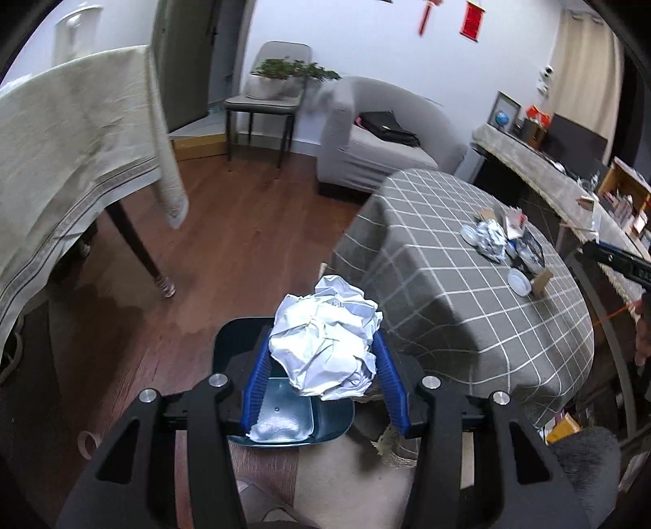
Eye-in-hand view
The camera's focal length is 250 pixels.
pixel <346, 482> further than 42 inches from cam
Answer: No.
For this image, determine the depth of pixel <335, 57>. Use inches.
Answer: 46.8
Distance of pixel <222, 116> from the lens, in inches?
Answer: 87.2
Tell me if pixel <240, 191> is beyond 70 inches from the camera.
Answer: No.
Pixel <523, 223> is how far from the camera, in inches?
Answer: 11.4
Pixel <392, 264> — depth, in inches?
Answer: 10.5
